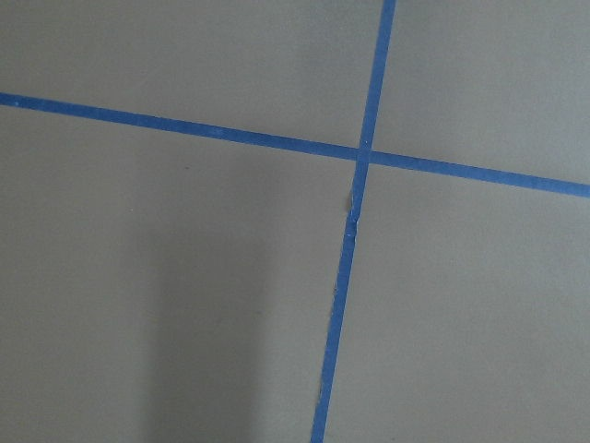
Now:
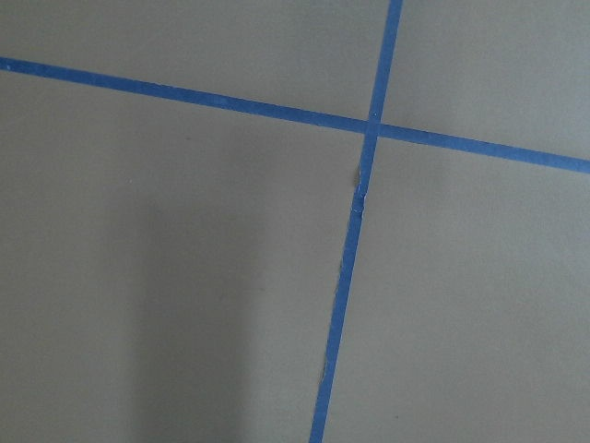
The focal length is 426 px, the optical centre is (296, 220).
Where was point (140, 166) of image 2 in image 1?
[141, 195]
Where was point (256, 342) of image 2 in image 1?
[254, 365]
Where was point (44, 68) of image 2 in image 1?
[50, 104]
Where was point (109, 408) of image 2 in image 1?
[111, 430]
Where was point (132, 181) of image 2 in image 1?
[133, 209]
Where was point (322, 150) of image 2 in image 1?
[315, 177]
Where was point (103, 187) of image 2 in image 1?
[105, 216]
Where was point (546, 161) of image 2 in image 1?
[534, 184]
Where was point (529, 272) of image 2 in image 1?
[521, 294]
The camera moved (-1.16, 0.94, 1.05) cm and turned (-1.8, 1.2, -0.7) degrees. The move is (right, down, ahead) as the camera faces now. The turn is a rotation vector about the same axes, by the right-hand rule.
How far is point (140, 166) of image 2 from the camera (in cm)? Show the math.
Match in image 1: (141, 195)
Lens distortion: small
Corrected for the turn = (141, 195) rotated by (1.8, -1.2, 0.7) degrees = (131, 179)
Parallax in y = 179 - 166 = 13 px
Pixels from centre = 179 - 220 = -41 px
Depth = (focal length × move down - pixels from centre × move ahead) / parallax = (426 × 0.94 - (-41) × 1.05) / 13 = (400.44 - (-43.05)) / 13 = 443.49 / 13 = 34.1 cm
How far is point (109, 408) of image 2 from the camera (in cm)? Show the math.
Match in image 1: (111, 430)
Lens distortion: small
Corrected for the turn = (111, 430) rotated by (1.8, -1.2, 0.7) degrees = (101, 413)
Parallax in x = 101 - 109 = -8 px, too small to triangulate
Estimated depth ≈ 34.0 cm
